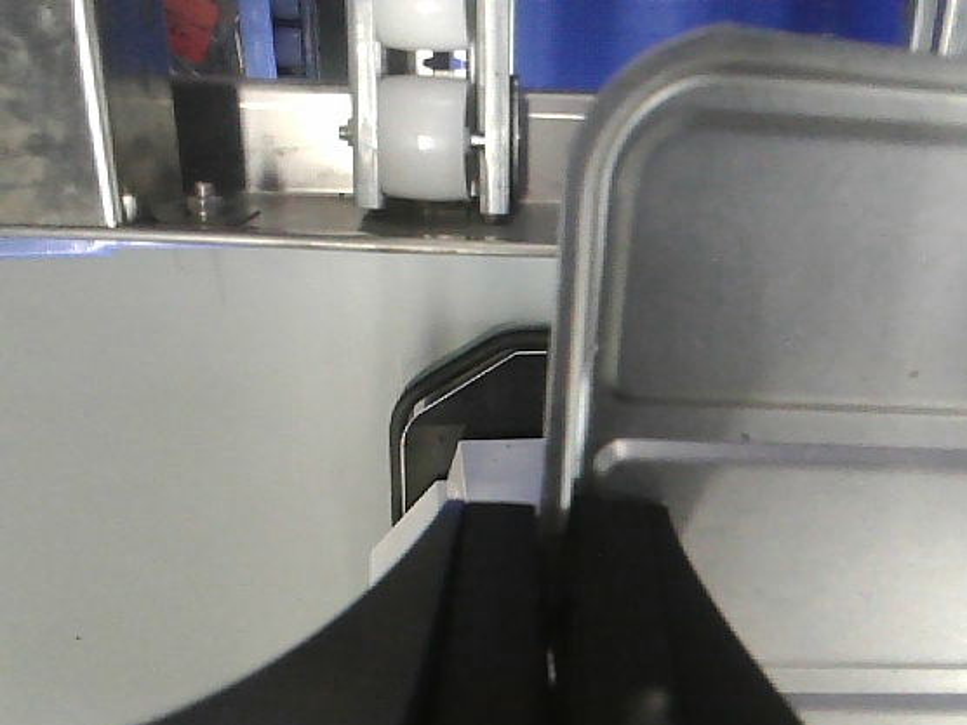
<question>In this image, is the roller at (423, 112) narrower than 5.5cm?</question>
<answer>Yes.</answer>
